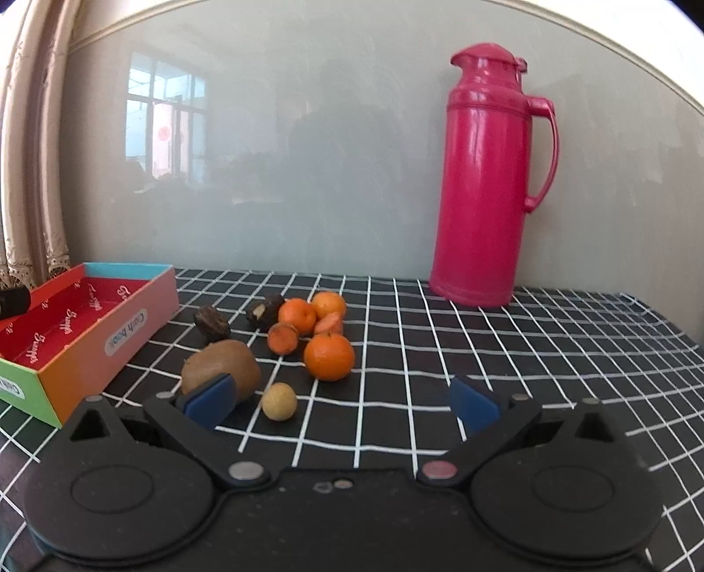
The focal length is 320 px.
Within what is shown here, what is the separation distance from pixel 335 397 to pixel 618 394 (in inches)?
11.49

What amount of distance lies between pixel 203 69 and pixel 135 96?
0.518ft

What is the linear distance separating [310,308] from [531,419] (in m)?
0.281

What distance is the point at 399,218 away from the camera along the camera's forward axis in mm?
519

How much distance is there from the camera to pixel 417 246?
20.97 inches

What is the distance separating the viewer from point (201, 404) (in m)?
0.097

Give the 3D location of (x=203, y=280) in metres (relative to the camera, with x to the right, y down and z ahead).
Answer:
(-0.220, -0.030, 0.479)

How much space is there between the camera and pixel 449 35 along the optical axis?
0.393 meters

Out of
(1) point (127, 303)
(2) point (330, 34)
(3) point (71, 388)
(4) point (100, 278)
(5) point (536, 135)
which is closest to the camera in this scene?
(3) point (71, 388)

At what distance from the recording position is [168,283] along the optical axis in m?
0.343

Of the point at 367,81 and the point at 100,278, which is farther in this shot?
the point at 367,81

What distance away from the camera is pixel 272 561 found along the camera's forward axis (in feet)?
0.115

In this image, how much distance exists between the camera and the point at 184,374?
21.5 cm

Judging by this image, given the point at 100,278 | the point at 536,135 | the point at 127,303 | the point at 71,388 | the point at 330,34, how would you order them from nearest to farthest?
the point at 71,388, the point at 127,303, the point at 100,278, the point at 330,34, the point at 536,135

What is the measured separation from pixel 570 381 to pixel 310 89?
0.540 meters

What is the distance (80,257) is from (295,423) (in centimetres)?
70.3

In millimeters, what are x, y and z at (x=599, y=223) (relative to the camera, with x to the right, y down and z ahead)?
(497, -147, 484)

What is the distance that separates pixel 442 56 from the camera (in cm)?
41.1

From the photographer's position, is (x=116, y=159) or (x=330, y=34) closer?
(x=330, y=34)

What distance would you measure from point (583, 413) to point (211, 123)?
1.980ft

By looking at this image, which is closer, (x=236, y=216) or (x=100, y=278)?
(x=100, y=278)

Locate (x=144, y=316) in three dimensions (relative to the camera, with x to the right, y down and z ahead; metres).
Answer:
(-0.206, 0.017, 0.293)

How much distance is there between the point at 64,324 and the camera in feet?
0.997
